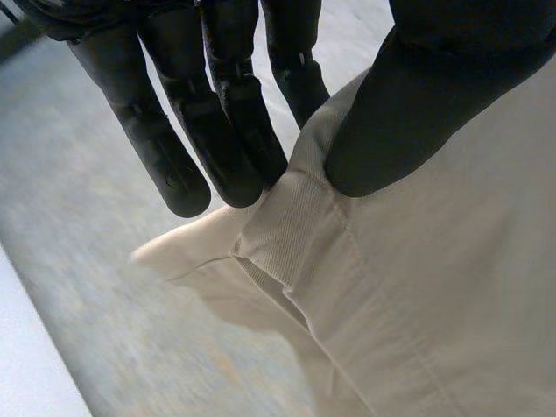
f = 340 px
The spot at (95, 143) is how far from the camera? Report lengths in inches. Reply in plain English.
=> 32.8 inches from the camera.
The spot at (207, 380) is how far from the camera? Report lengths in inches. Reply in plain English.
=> 22.7 inches from the camera.
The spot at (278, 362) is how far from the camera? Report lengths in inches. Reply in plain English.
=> 22.3 inches from the camera.
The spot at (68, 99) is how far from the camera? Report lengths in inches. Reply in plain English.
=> 35.8 inches from the camera.
